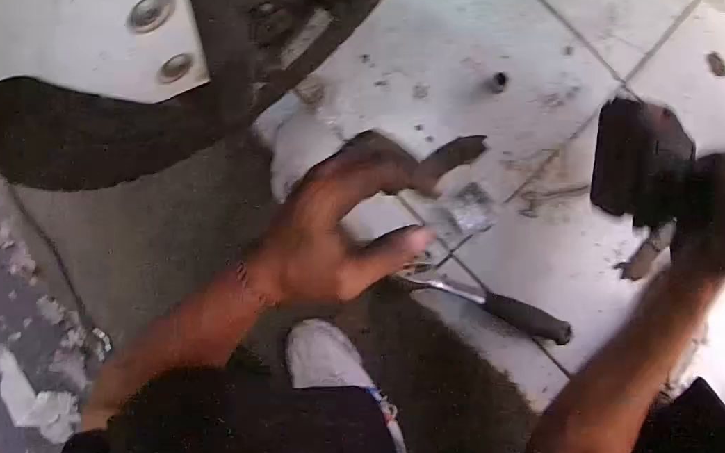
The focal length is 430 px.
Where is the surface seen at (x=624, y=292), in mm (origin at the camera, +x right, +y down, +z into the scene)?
(328, 89, 464)

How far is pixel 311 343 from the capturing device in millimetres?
536

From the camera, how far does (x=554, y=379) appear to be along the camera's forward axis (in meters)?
0.508

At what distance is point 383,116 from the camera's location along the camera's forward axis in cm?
49.9

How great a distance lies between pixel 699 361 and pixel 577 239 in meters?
0.240

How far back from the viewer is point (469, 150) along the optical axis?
19.02 inches

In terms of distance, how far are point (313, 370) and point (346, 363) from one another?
4.5 centimetres

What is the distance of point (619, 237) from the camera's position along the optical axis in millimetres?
464

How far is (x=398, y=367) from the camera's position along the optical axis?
55.3 centimetres

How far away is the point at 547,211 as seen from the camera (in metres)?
0.477

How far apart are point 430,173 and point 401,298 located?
0.166 m

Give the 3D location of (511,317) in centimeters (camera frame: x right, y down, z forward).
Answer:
(18.4, 11.5, 50.3)

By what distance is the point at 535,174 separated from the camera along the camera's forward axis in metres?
0.474

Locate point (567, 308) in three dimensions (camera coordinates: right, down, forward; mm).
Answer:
(250, 105, 478)

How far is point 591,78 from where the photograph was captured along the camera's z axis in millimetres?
441
